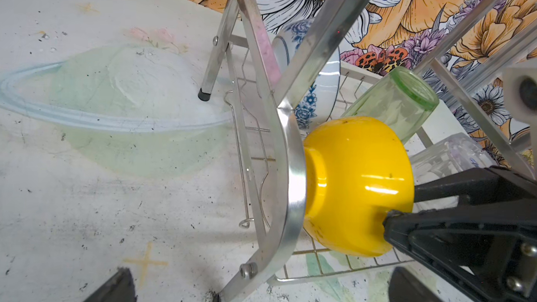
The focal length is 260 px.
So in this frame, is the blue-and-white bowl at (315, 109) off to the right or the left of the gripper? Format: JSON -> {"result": "right"}
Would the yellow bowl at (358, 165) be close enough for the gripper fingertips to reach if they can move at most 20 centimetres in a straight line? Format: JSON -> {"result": true}
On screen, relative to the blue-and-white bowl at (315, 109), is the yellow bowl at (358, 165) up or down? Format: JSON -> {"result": "down"}
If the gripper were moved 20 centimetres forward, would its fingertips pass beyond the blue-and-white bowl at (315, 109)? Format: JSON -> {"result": true}
